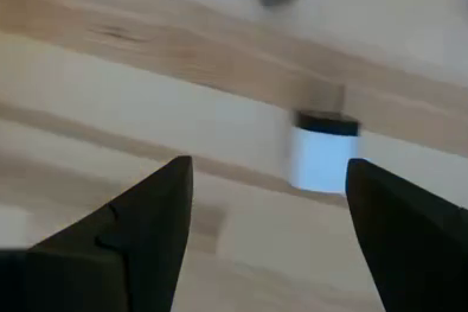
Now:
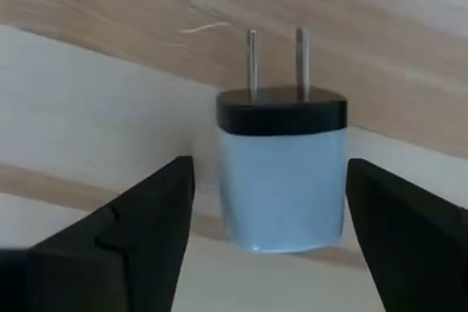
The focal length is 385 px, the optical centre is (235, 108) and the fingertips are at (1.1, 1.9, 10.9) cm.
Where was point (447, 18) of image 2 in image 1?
[423, 69]
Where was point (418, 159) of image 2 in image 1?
[407, 150]
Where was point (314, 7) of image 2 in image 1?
[348, 67]
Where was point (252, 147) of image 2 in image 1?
[315, 140]
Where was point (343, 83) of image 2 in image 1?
[363, 107]
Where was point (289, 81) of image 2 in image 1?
[334, 110]
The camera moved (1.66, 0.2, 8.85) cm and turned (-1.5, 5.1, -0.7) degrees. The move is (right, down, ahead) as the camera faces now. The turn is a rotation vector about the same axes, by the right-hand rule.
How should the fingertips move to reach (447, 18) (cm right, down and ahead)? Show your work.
In image 1: (423, 69)
Lens distortion: small
With the camera's turn undone = (423, 69) rotated by (1.5, -5.1, 0.7) degrees = (383, 62)
Disparity in x = 383 - 447 = -64 px
Pixels from centre = 383 - 235 = 148 px
Depth = (focal length * move right - pixels from centre * move ahead) / disparity = (385 * 1.66 - 148 * 8.85) / (-64) = (639.1 - 1309.8) / (-64) = -670.7 / (-64) = 10.5 cm
Right of the camera = (x - centre x) * depth / focal length = (447 - 235) * 10.5 / 385 = 5.8 cm
Down from the camera = (y - centre y) * depth / focal length = (18 - 108) * 10.5 / 385 = -2.5 cm
From the fingertips = (right, down, depth) - fingertips = (5.8, -2.5, 10.5) - (1.1, 1.9, 10.9) = (4.7, -4.4, -0.4) cm
Between the fingers? no
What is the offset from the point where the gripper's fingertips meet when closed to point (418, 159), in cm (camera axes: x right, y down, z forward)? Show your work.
In image 1: (407, 150)
Lens distortion: small
With the camera's turn undone = (407, 150) rotated by (1.5, -5.1, 0.7) degrees = (367, 140)
Disparity in x = 367 - 418 = -51 px
Pixels from centre = 367 - 235 = 132 px
Depth = (focal length * move right - pixels from centre * move ahead) / disparity = (385 * 1.66 - 132 * 8.85) / (-51) = (639.1 - 1168.2) / (-51) = -529.1 / (-51) = 10.4 cm
Right of the camera = (x - centre x) * depth / focal length = (418 - 235) * 10.4 / 385 = 4.9 cm
Down from the camera = (y - centre y) * depth / focal length = (159 - 108) * 10.4 / 385 = 1.4 cm
From the fingertips = (right, down, depth) - fingertips = (4.9, 1.4, 10.4) - (1.1, 1.9, 10.9) = (3.8, -0.5, -0.5) cm
Between the fingers? maybe
